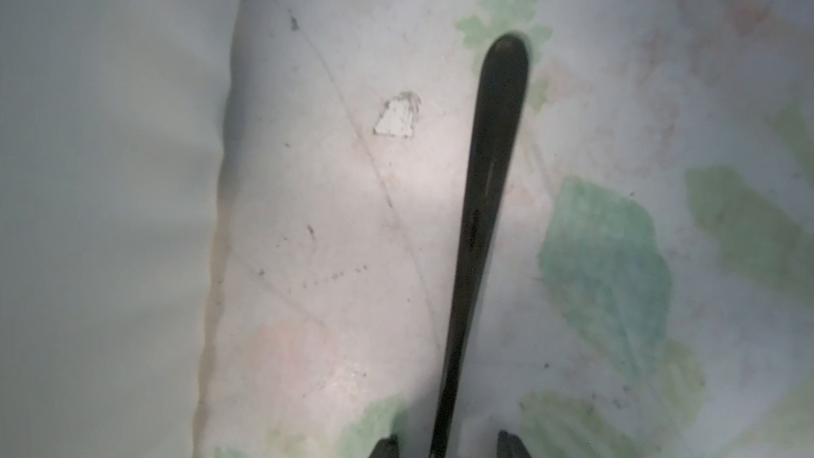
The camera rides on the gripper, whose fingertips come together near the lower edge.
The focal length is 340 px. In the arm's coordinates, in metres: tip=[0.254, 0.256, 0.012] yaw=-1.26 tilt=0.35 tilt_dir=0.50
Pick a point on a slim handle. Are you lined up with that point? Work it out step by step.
Slim handle: at (485, 182)
Going straight down, the gripper lands at: (439, 448)
Offset right in the picture ≈ 0.011 m
Offset up in the picture ≈ 0.069 m
Picture right, in the arm's axes = (cos(yaw), sin(yaw)) = (cos(-1.26), sin(-1.26)) = (0.306, -0.952)
Picture up, in the arm's axes = (-sin(yaw), cos(yaw)) = (0.952, 0.306)
Move = offset right · picture right + offset up · picture up = 0.011 · (0.306, -0.952) + 0.069 · (0.952, 0.306) = (0.069, 0.011) m
New position = tip + move = (0.254, 0.256) + (0.069, 0.011) = (0.323, 0.267) m
Distance to move = √(0.069² + 0.011²) = 0.070 m
Lined up (within 0.02 m)? 0.070 ≥ 0.02, so no
